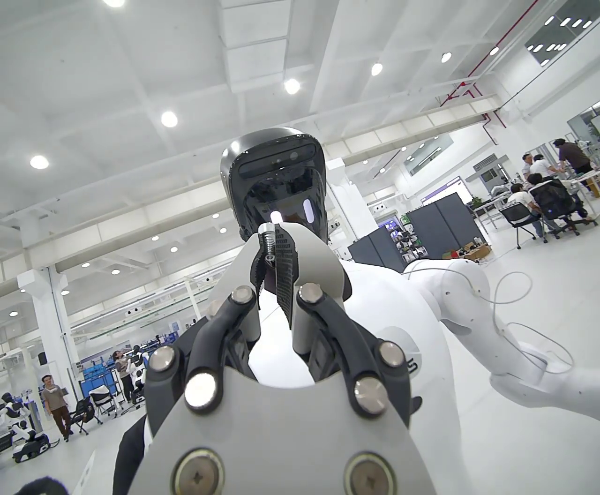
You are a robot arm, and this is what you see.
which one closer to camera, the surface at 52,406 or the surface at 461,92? The surface at 52,406 is closer to the camera.
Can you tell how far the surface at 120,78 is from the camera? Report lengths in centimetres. About 269 cm from the camera.
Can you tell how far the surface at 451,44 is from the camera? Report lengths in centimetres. Approximately 359 cm.
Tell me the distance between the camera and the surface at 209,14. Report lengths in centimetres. I'd say 242 cm.
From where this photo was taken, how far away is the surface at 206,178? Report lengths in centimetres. I'd estimate 475 cm.
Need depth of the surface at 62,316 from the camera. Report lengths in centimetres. The camera is 438 cm from the surface at 62,316.
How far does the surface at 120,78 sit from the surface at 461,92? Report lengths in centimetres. 698 cm or so.
